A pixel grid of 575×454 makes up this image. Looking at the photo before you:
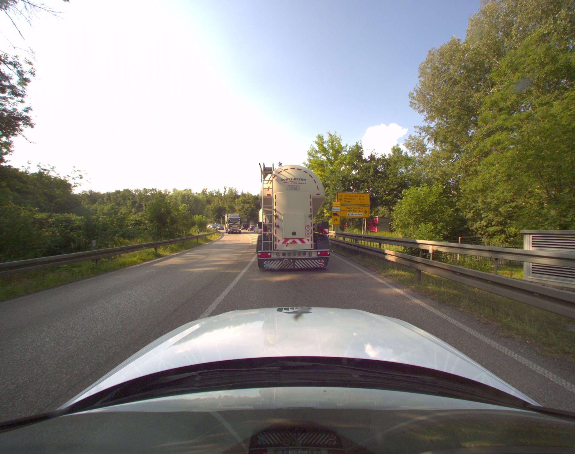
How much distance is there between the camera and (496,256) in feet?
19.2

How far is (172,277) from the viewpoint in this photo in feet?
21.2

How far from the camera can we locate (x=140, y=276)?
6.87 meters

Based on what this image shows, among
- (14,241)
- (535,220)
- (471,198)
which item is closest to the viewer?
(535,220)

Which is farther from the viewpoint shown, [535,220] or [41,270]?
[535,220]

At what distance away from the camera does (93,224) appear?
693 inches

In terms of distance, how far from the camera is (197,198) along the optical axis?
1910 inches

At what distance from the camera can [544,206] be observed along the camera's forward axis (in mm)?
8045

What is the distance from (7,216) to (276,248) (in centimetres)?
1483

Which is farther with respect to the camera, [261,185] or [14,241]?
[14,241]

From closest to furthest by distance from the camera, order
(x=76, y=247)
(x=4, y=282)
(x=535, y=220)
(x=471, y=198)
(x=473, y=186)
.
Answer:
(x=4, y=282)
(x=535, y=220)
(x=76, y=247)
(x=473, y=186)
(x=471, y=198)

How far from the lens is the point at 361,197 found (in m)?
17.7

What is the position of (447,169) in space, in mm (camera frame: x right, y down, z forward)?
(20131, -7137, 27762)

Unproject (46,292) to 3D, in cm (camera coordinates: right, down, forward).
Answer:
(-614, 165, 539)

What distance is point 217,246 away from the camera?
1685cm

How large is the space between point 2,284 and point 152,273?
331cm

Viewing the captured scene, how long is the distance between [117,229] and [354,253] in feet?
57.6

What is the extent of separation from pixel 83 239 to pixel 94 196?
380 cm

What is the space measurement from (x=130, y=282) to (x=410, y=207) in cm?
1528

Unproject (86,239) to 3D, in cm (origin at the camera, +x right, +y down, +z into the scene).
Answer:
(-1745, 115, 1832)

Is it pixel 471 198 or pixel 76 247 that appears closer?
pixel 76 247

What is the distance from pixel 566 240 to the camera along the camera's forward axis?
19.9ft

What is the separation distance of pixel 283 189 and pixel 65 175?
20.6 m
